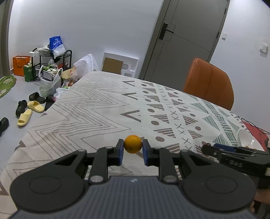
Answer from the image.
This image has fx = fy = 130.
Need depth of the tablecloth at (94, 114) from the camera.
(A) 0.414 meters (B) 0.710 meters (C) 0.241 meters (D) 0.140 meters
(C)
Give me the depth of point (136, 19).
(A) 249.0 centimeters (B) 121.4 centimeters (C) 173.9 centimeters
(B)
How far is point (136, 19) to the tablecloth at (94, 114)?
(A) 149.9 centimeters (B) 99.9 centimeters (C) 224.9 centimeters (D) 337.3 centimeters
(A)
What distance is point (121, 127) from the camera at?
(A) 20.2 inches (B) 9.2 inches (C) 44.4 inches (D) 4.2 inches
(B)
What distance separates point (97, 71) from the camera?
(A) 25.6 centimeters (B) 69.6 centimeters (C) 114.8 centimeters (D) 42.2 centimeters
(D)
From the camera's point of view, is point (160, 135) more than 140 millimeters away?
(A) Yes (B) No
(A)
